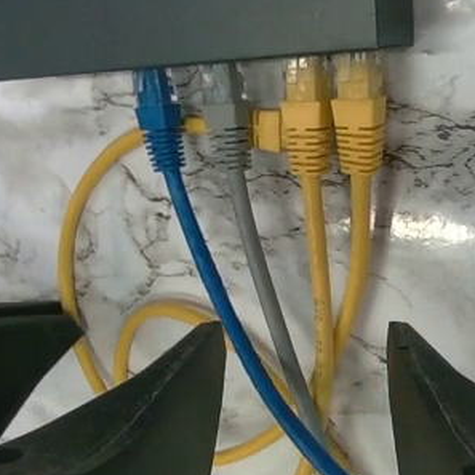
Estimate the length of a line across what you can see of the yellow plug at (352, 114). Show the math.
Real size ~ 1.5 cm
Endpoints: (333, 114), (386, 114)
Size in pixels = 386 - 333 = 53 px
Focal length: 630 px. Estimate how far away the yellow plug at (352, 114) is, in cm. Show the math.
Depth = focal length * real size / size in pixels = 630 * 1.5 / 53 = 17.8 cm
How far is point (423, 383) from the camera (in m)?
0.10
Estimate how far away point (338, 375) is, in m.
0.23
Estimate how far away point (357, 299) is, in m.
0.21
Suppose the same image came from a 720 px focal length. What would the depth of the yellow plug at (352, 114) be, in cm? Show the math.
Depth = focal length * real size / size in pixels = 720 * 1.5 / 53 = 20.4 cm
